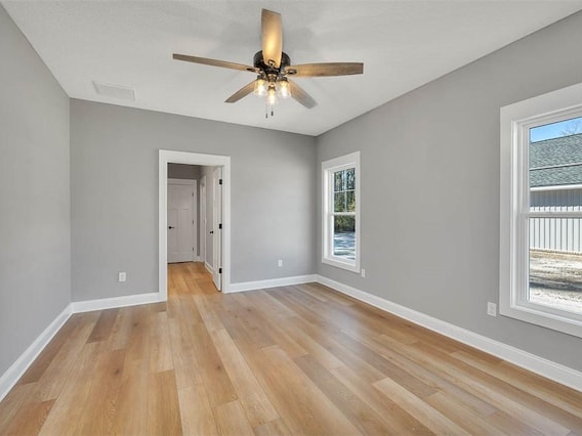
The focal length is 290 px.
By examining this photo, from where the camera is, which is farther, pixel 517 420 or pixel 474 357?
pixel 474 357

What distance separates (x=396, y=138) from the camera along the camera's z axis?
11.4ft

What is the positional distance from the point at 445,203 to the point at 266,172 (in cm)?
286

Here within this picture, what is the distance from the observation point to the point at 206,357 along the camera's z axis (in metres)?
2.53

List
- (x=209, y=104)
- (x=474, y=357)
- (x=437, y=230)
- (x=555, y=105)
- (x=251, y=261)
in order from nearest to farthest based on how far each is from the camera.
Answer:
(x=555, y=105), (x=474, y=357), (x=437, y=230), (x=209, y=104), (x=251, y=261)

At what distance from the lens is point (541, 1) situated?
1838 millimetres

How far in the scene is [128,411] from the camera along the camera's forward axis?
185 centimetres

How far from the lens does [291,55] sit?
101 inches

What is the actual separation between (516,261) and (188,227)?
22.6 feet

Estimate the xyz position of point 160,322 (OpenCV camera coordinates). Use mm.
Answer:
(-1463, 1186, 3343)

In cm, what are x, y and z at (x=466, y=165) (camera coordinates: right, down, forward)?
(168, -50, 267)

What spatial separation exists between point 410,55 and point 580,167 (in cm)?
159

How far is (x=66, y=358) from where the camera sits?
2558 millimetres

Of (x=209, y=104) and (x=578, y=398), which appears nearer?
(x=578, y=398)

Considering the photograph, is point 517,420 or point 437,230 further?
point 437,230

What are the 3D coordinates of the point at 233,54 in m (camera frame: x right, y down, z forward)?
(-0.50, -1.44, 2.57)

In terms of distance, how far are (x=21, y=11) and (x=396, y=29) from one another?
8.75 ft

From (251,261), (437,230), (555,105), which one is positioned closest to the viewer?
(555,105)

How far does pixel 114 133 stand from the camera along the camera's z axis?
154 inches

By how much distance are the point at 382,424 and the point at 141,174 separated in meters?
3.95

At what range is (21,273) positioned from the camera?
2.33 metres

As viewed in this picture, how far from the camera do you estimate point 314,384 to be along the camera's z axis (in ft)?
6.87

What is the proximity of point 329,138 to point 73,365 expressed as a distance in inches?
168
